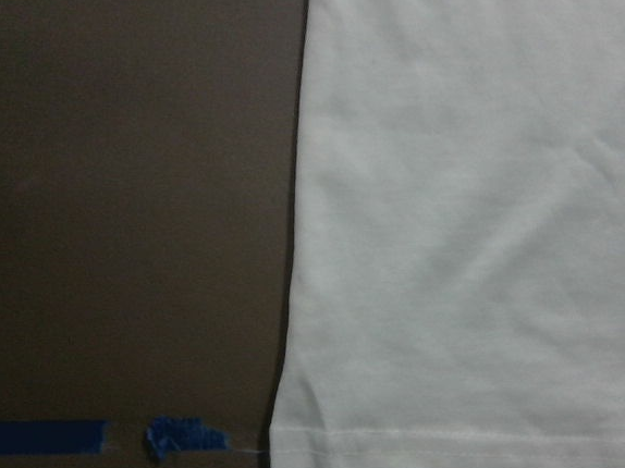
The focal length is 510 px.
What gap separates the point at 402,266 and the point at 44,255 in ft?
0.37

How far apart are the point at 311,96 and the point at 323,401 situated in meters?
0.10

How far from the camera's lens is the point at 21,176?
6.09 inches

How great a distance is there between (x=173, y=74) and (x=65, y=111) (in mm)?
35

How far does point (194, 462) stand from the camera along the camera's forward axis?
0.510ft

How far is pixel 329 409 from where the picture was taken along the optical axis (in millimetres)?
159

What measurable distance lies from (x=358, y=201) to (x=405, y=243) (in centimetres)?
2.1

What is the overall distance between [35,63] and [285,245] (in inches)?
3.77

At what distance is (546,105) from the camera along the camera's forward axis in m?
0.18

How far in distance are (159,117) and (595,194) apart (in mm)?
150

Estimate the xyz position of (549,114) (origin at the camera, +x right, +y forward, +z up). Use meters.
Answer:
(0.082, 0.177, 0.042)

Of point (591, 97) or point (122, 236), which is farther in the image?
point (591, 97)

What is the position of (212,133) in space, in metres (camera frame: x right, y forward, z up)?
(-0.032, 0.163, 0.032)

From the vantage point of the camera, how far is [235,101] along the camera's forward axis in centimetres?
16.4

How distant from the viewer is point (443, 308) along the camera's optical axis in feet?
0.55

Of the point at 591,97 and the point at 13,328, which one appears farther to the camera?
the point at 591,97

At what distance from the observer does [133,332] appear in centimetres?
15.6

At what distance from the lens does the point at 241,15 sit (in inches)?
6.55

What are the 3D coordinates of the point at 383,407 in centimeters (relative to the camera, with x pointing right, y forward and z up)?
(2.3, 16.2, -5.6)

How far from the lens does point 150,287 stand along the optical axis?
157 millimetres
